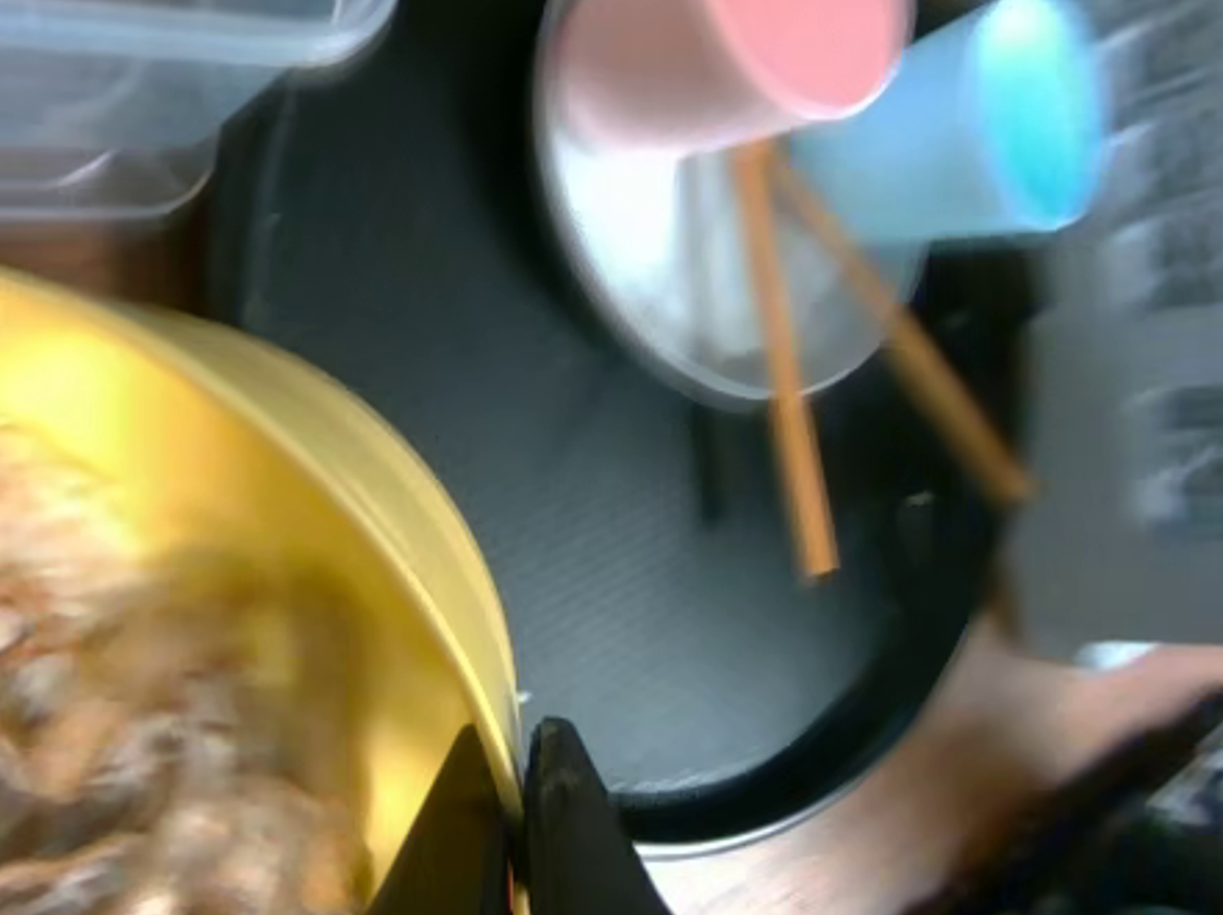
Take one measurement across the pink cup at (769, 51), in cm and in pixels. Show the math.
Physical size ≈ 9.7 cm
Opposite edges: (558, 51), (899, 51)
Size in pixels = 899 - 558 = 341 px
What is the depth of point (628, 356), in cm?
31.2
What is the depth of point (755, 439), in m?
0.344
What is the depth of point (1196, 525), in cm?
37.5
